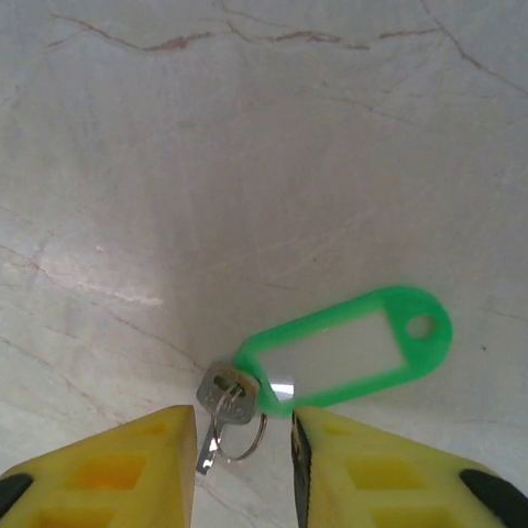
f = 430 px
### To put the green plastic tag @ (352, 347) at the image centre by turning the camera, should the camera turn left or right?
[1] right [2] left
[1] right

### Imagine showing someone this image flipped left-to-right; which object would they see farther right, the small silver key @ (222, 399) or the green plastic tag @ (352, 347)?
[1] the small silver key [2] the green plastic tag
[1] the small silver key

